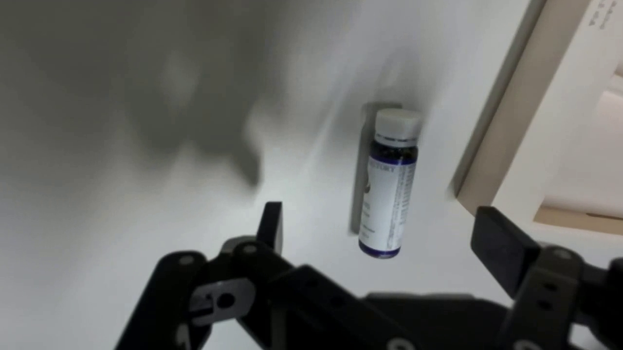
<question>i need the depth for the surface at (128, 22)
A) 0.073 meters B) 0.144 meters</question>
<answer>B</answer>
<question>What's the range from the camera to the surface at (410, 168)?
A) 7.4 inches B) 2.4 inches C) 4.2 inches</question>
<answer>A</answer>
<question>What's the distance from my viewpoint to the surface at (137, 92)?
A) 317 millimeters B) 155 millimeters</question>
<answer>B</answer>
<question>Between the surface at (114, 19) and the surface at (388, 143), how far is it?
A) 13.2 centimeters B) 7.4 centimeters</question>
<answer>A</answer>
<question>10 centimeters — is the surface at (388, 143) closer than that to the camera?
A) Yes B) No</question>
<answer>B</answer>
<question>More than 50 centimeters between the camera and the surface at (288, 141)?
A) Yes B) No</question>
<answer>B</answer>
